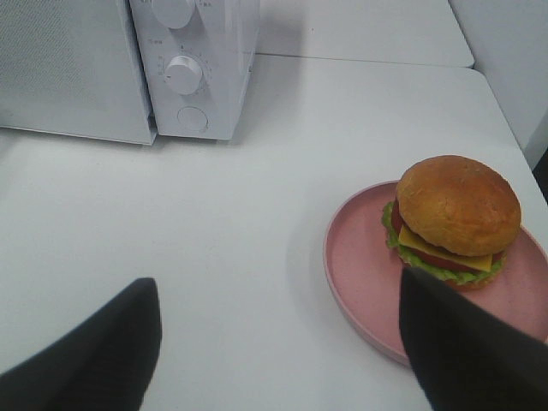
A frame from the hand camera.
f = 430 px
The approach depth from the fingertips to the tan-bunned burger at (455, 218) is about 22.5 centimeters.
Taken left-right from the claw, the tan-bunned burger at (455, 218) is located 14.9 centimeters right.
